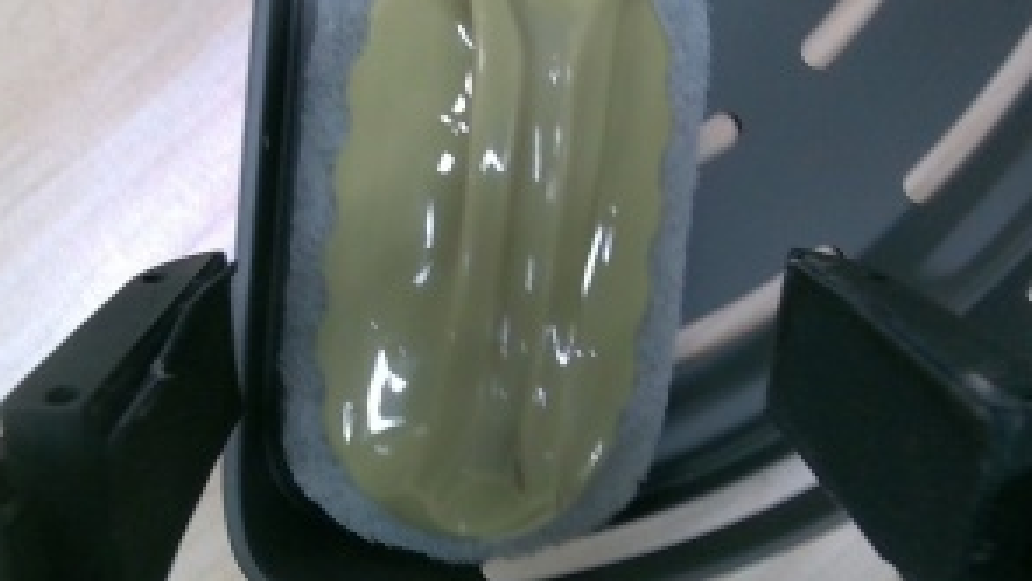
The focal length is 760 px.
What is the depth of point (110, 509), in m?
0.067
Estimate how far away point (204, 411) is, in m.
0.088
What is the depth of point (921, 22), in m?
0.175
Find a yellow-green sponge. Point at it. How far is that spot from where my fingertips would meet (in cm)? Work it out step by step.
Where the fingertips would meet: at (495, 299), depth ≈ 11.4 cm
Yellow-green sponge: at (495, 222), depth ≈ 13.1 cm
Forward = object depth − fingertip depth = 13.1 − 11.4 = 1.7 cm
Right of the fingertips ≈ 0.1 cm
Down from the fingertips ≈ -1.2 cm
Distance = √(forward² + right² + down²) = √(1.7² + 0.1² + (-1.2)²) = 2.1 cm
